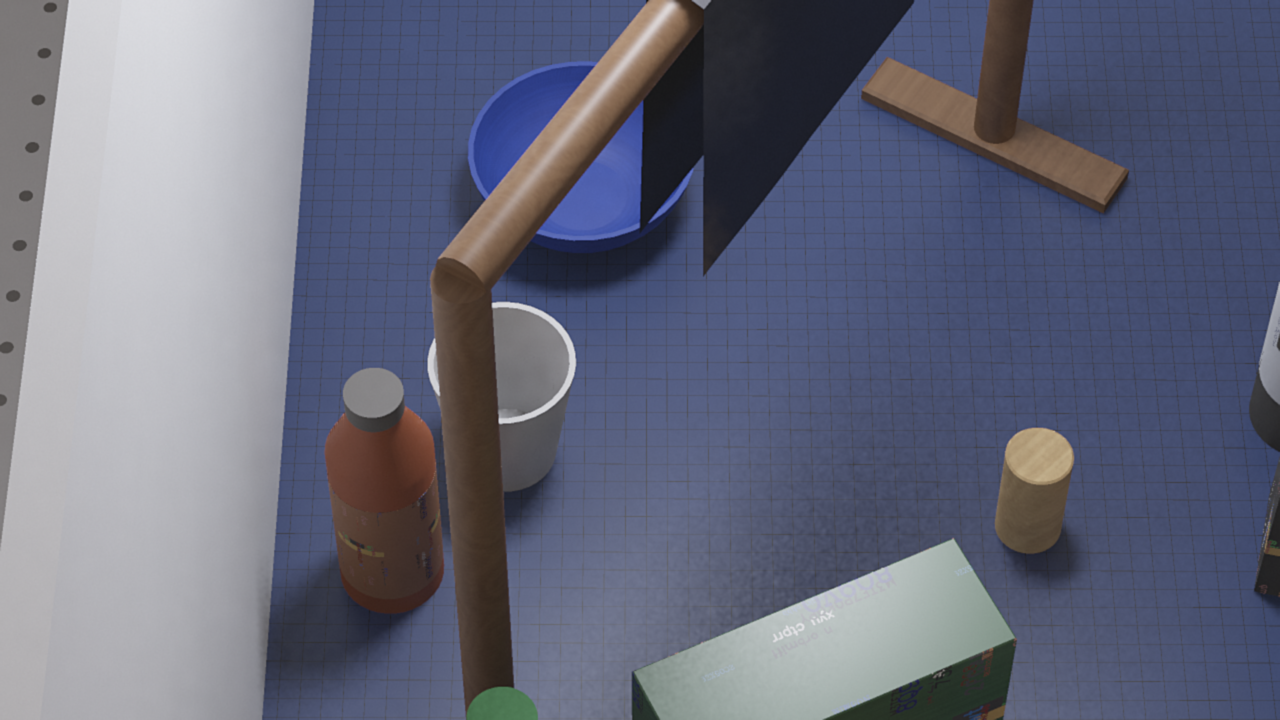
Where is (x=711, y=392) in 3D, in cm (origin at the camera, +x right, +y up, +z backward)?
(4.0, -1.8, -194.4)

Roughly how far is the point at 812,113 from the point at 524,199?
0.279 metres

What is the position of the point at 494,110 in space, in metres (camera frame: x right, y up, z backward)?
(-0.083, 0.142, -2.006)

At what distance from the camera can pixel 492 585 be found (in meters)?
1.578

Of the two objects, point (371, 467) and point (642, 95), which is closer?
point (642, 95)

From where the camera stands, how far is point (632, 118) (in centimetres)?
202.8

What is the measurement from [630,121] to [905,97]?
0.532 ft

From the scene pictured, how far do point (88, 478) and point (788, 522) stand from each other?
0.701m

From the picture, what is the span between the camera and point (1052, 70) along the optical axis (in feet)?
6.812

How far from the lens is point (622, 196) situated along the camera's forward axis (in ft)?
6.618

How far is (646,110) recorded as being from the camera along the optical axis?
5.106ft

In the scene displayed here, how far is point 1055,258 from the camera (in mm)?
1997

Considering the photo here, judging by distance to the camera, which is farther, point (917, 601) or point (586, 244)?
point (586, 244)

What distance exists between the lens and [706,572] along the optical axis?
73.90 inches

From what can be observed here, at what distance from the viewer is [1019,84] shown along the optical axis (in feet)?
6.538

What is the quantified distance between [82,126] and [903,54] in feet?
2.860

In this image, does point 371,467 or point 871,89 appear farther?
point 871,89
